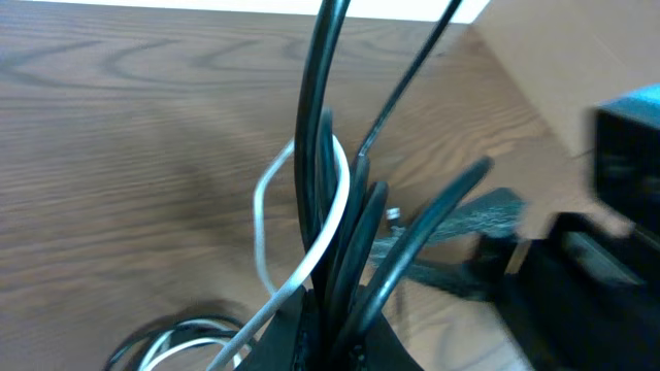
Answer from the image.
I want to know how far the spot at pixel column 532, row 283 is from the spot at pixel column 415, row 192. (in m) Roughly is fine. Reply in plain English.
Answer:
Straight-line distance, the spot at pixel column 532, row 283 to the spot at pixel column 415, row 192: 0.31 m.
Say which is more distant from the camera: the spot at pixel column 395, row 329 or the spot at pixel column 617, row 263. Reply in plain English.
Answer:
In this photo, of the spot at pixel column 395, row 329 and the spot at pixel column 617, row 263, the more distant one is the spot at pixel column 395, row 329.
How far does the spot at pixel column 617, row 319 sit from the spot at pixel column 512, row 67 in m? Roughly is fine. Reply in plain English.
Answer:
A straight line from the spot at pixel column 512, row 67 to the spot at pixel column 617, row 319 would be 0.80 m long.
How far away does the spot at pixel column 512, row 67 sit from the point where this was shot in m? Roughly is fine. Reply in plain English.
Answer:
Along the camera's viewing axis, the spot at pixel column 512, row 67 is 0.78 m out.
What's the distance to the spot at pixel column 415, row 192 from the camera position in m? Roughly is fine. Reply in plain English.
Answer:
The z-distance from the camera to the spot at pixel column 415, row 192 is 0.48 m.
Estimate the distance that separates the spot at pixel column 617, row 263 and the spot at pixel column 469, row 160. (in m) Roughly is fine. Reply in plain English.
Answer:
The spot at pixel column 469, row 160 lies at a distance from the spot at pixel column 617, row 263 of about 0.45 m.
